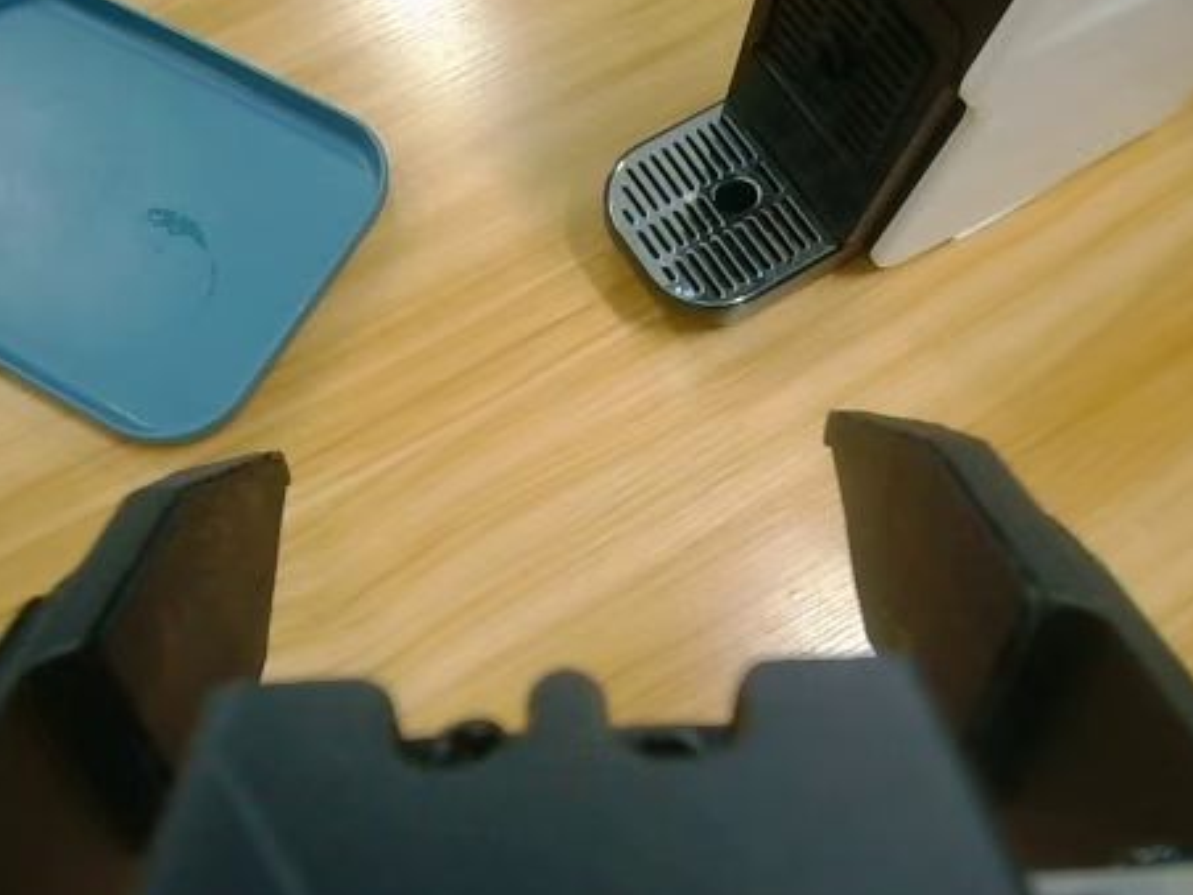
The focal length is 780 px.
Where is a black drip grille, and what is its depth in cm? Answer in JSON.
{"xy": [713, 254], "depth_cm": 31.8}
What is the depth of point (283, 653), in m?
0.297
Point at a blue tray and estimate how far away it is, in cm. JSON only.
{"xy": [101, 201], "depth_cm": 34.3}
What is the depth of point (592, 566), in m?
0.307
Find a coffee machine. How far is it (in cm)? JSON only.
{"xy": [988, 3], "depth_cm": 20.9}
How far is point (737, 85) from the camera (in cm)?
31.7
